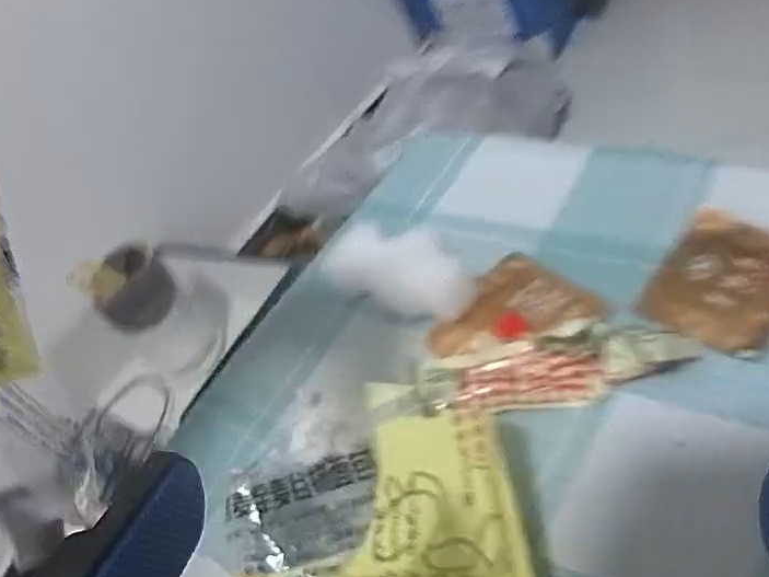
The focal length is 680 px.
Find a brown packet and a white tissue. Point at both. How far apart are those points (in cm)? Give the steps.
Brown packet: pixel (725, 287), depth ≈ 26.4 cm
White tissue: pixel (409, 272), depth ≈ 30.8 cm
Gap in the image plane ≈ 13.3 cm
Depth gap = 30.8 − 26.4 = 4.4 cm
Straight-line distance = √(gap in the image plane² + depth gap²) = √(13.3² + 4.4²) = 14.0 cm
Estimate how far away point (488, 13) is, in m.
1.277
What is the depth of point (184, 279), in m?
0.963
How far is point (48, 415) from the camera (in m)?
0.834
